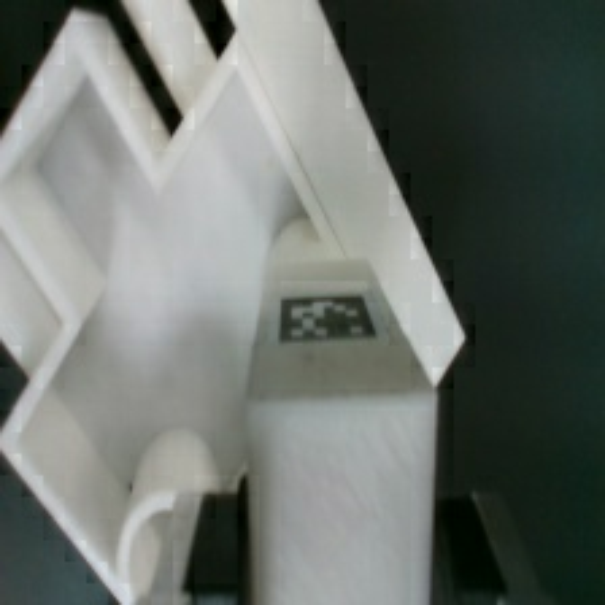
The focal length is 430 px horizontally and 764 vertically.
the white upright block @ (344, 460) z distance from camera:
6.7 cm
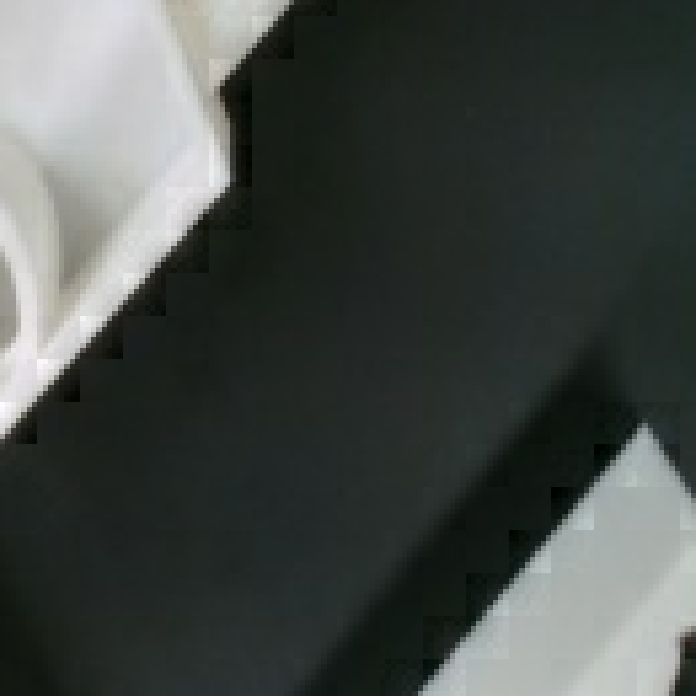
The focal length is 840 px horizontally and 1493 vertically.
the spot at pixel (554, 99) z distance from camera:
19.9 cm
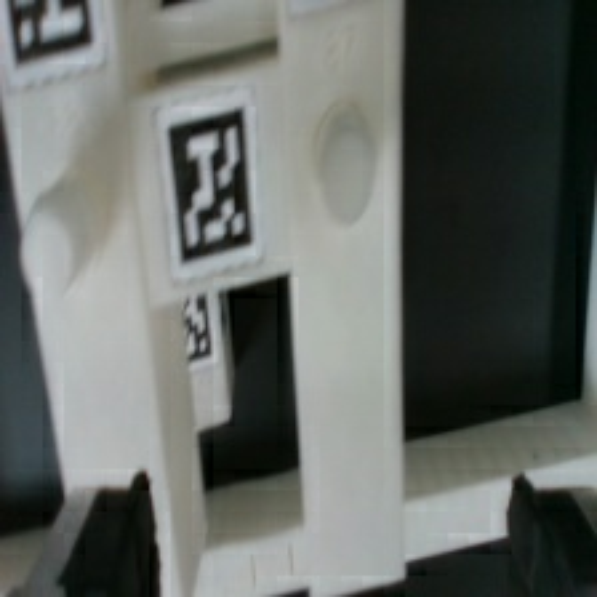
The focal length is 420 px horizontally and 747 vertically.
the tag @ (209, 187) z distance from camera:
11.1 cm
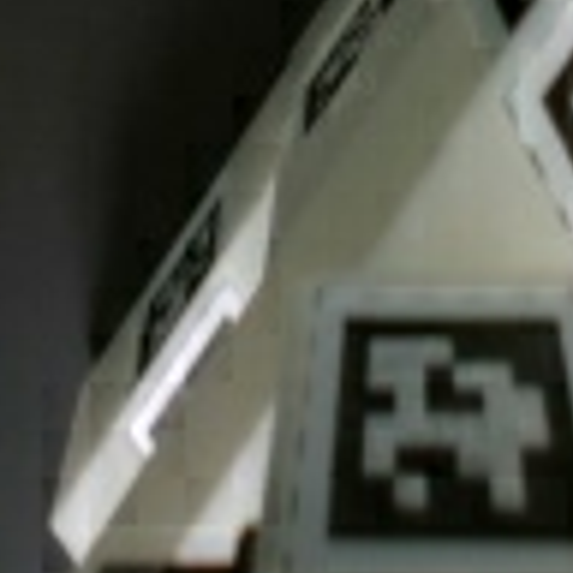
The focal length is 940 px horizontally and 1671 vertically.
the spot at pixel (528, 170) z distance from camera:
9.6 cm
